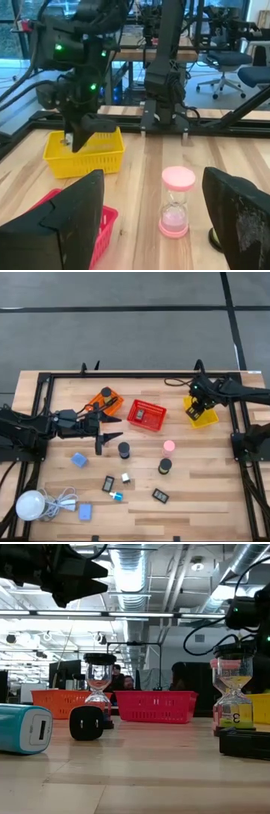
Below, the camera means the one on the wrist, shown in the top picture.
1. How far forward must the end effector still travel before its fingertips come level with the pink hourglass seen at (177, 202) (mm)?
Close to 191 millimeters.
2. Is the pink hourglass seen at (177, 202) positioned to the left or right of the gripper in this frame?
Right for the pink hourglass seen at (177, 202).
